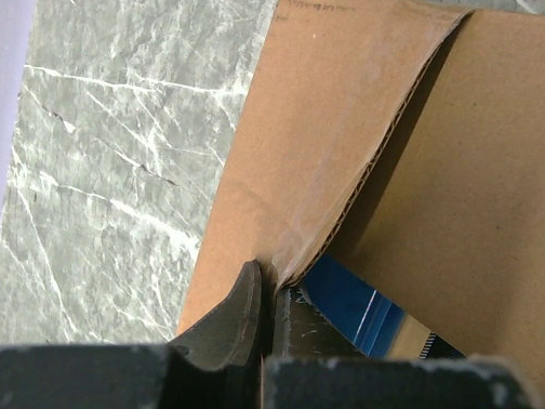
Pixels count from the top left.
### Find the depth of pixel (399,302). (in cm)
Pixel (399,302) sits about 12.8 centimeters away.

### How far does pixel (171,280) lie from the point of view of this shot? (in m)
Approximately 0.342 meters.

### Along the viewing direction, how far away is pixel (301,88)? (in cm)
That's 14.6 centimeters.

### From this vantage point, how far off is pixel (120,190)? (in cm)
Around 36.9 centimeters.

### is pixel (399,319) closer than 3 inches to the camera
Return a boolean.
False

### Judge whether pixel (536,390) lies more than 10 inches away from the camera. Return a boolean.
False

